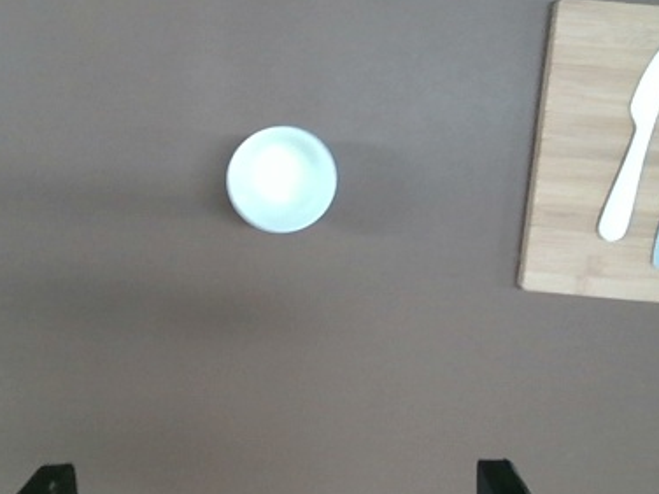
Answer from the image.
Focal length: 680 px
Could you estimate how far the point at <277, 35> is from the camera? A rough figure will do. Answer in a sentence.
Its depth is about 549 mm.
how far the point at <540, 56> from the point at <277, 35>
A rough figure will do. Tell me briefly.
Roughly 216 mm.
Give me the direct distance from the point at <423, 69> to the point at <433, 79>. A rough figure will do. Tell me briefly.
Looks like 12 mm.
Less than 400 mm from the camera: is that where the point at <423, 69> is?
nope
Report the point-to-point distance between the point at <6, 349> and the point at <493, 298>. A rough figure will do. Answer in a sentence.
My estimate is 425 mm.
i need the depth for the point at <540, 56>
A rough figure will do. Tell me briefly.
553 mm from the camera.
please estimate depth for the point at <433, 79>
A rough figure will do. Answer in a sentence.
I'd say 556 mm.
